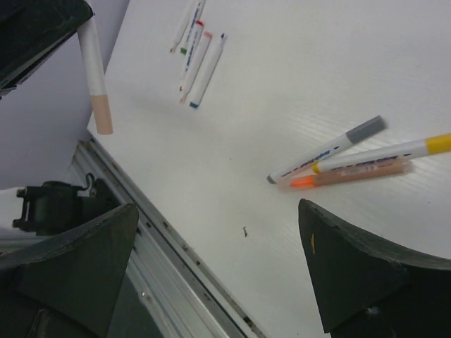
In the gripper's forward direction, the gap from the tips to the white pen barrel at column 88, row 38 measures 11.5 cm.
The sideways correction needed to align the end effector with the white pen barrel at column 88, row 38 is 9.1 cm to the left.
